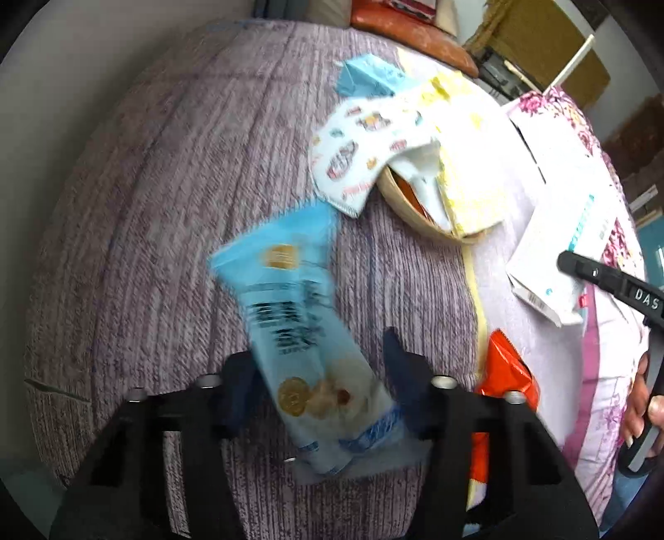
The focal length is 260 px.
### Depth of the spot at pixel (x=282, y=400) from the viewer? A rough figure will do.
Roughly 8 centimetres from the viewpoint.

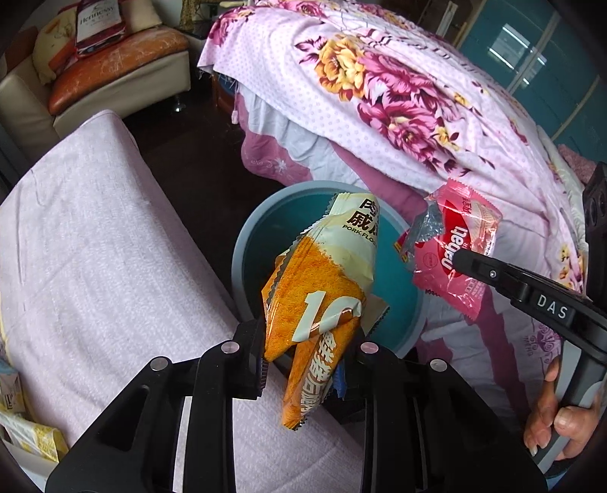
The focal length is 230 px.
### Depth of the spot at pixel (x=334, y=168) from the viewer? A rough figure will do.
Roughly 40 centimetres from the viewpoint.

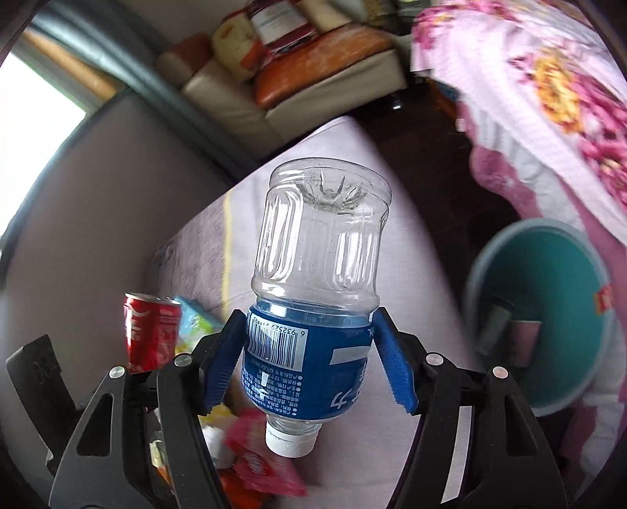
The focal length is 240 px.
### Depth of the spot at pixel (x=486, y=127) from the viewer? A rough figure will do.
Roughly 36 centimetres from the viewpoint.

